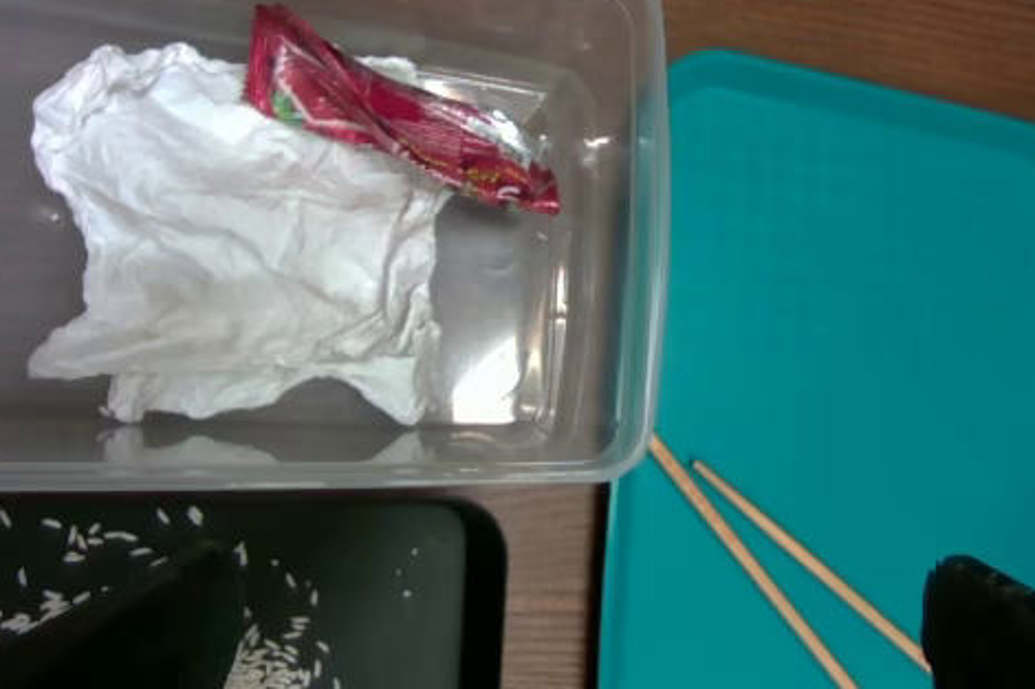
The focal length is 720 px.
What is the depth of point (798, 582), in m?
0.370
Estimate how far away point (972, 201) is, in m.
0.425
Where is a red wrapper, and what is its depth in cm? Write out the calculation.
Pixel: (311, 86)
Endpoints: (252, 50), (558, 201)
Size in the image = √((558 − 252)² + (201 − 50)²) = 341 px
Physical size ≈ 13.2 cm
Distance = focal length × physical size ÷ size in the image = 720 × 13.2 ÷ 341 = 27.9 cm
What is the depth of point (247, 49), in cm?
29.7
